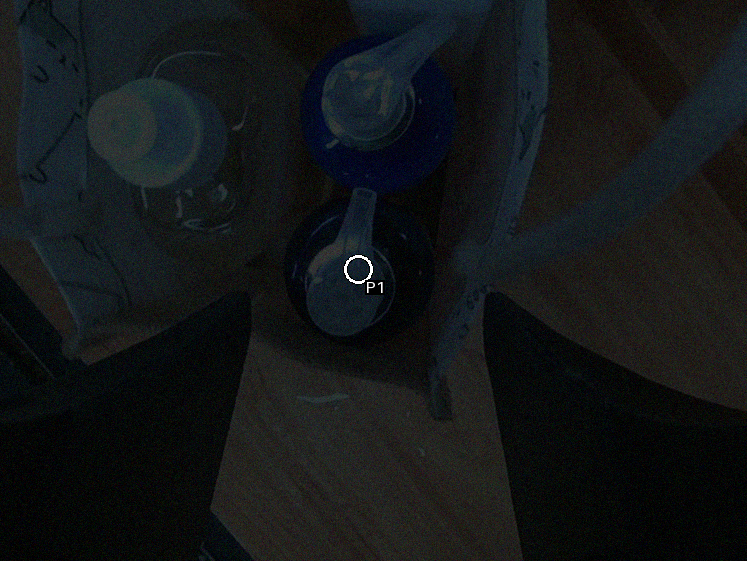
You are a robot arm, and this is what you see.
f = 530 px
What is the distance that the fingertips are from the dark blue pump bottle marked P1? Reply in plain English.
Around 0.4 inches to the dark blue pump bottle marked P1.
